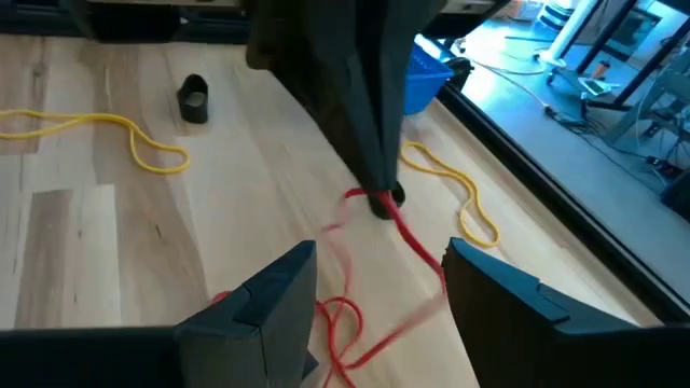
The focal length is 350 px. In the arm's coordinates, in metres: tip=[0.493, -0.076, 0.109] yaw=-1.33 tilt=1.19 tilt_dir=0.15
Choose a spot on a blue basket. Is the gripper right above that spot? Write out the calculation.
Blue basket: at (427, 81)
Spot straight below the gripper: (321, 383)
Gap right in the picture: about 0.085 m
Gap up in the picture: about 0.282 m
Picture right, in the arm's axes = (cos(yaw), sin(yaw)) = (cos(-1.33), sin(-1.33)) = (0.238, -0.971)
Picture up, in the arm's axes = (-sin(yaw), cos(yaw)) = (0.971, 0.238)
Move = gap right * picture right + gap up * picture up = 0.085 * (0.238, -0.971) + 0.282 * (0.971, 0.238) = (0.294, -0.015) m
Goal = tip + move = (0.493, -0.076) + (0.294, -0.015) = (0.787, -0.091) m
Distance to move = sqrt(0.294^2 + (-0.015)^2) = 0.294 m
Lined up (within 0.02 m)? 0.294 >= 0.02, so no
